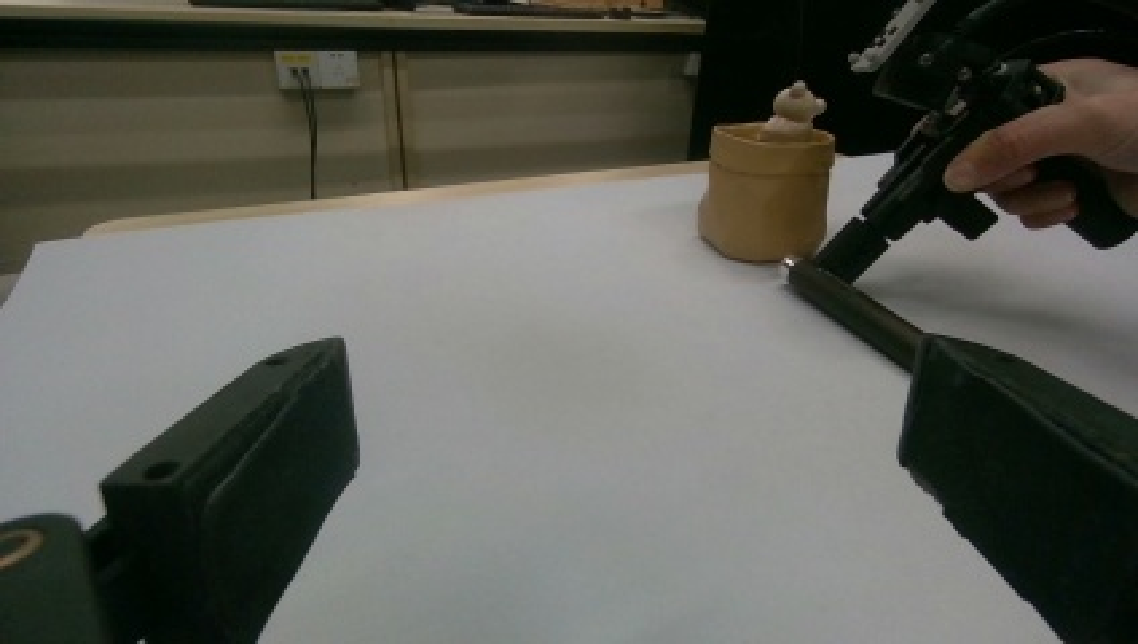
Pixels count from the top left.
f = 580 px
(1) Is the width of the tan pot near column 768, row 178 above 10 centimetres? True or false?
Solution: False
(2) distance camera the tan pot near column 768, row 178
Solution: ~35.1 centimetres
(3) Can you tell how far the wall socket near column 328, row 65 is from the camera?
Solution: ~129.6 centimetres
